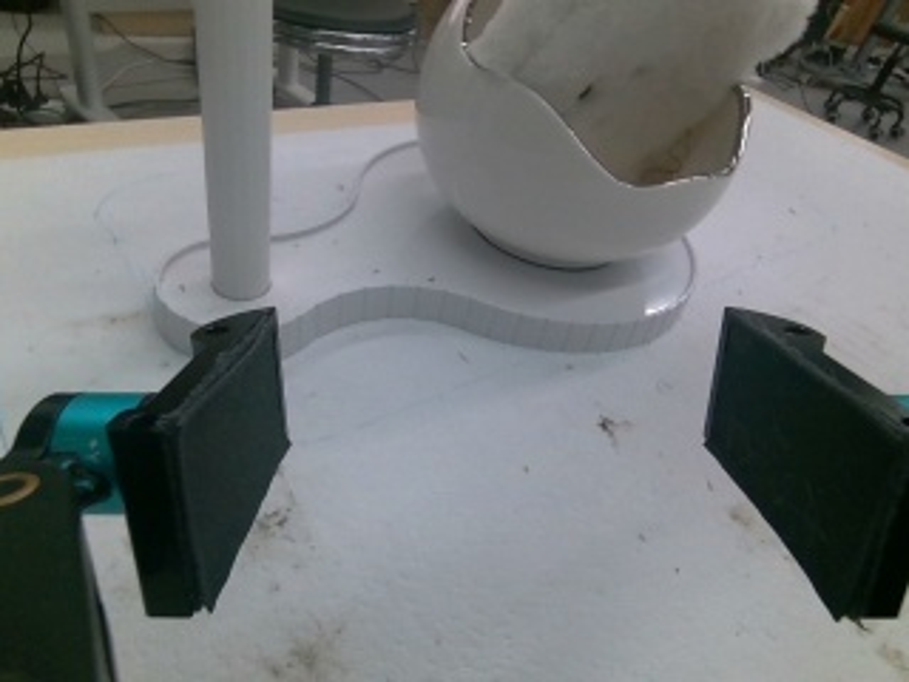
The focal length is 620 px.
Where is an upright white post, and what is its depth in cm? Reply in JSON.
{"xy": [237, 140], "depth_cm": 18.2}
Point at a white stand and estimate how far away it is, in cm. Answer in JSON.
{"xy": [438, 305], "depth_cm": 24.6}
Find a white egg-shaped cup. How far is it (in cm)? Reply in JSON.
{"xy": [572, 171], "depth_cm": 21.2}
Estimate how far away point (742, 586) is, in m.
0.182
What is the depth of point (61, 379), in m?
0.192
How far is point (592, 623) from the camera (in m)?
0.165
